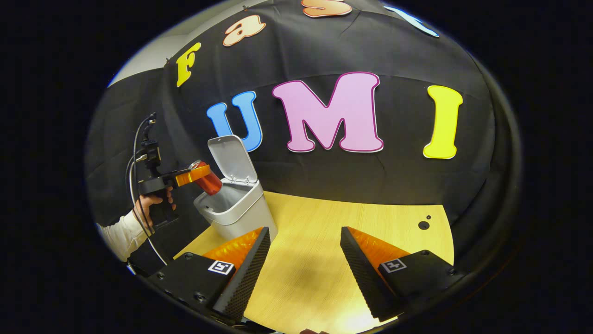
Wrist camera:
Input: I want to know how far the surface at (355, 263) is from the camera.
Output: 88 mm
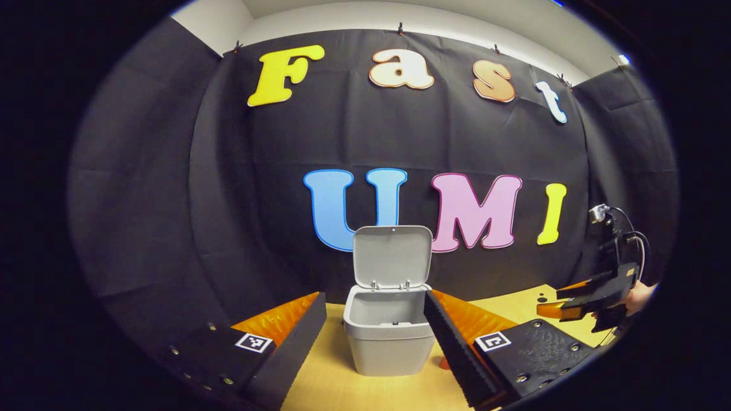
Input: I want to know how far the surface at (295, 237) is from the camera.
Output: 724 mm
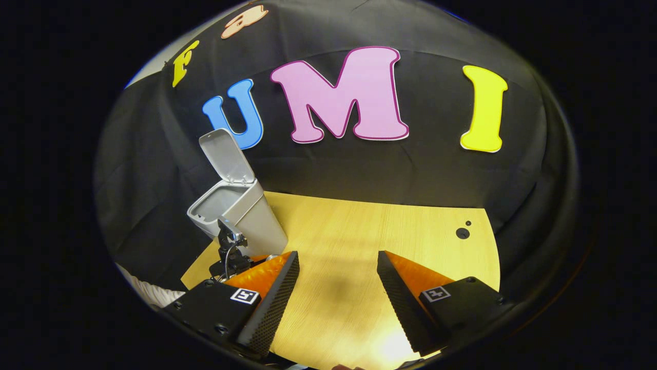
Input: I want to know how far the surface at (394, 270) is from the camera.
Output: 103 mm
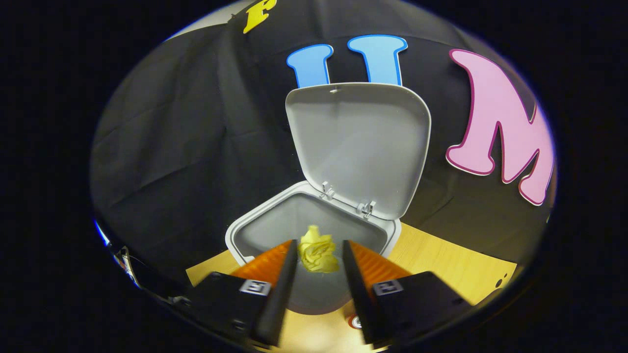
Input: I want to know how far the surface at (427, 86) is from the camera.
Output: 193 mm
